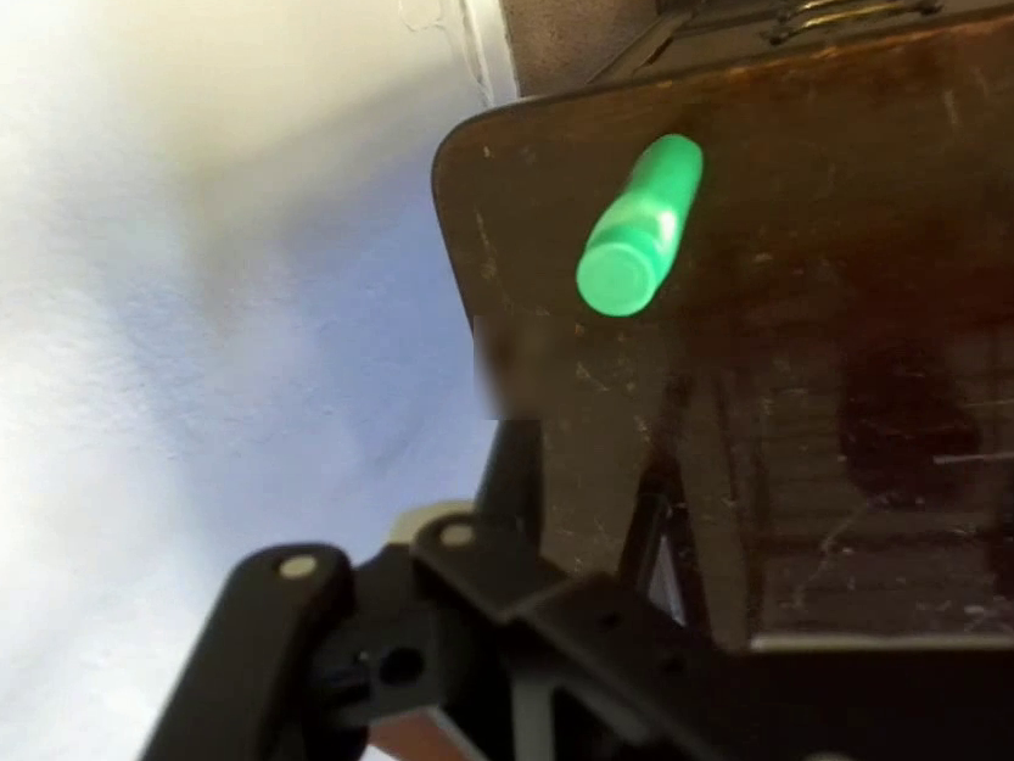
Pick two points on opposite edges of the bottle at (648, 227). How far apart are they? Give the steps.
Real size ≈ 2.3 cm
Opposite edges: (608, 207), (680, 243)
Size in the image = √((680 − 608)² + (243 − 207)²) = 80 px
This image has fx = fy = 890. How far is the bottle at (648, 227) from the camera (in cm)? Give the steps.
Distance = focal length × real size / size in the image = 890 × 2.3 / 80 = 25.6 cm
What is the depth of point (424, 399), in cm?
83.8
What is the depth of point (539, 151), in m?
0.332
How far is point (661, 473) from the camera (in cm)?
39.1
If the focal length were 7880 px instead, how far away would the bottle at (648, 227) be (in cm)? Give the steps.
Distance = focal length × real size / size in the image = 7880 × 2.3 / 80 = 226.6 cm
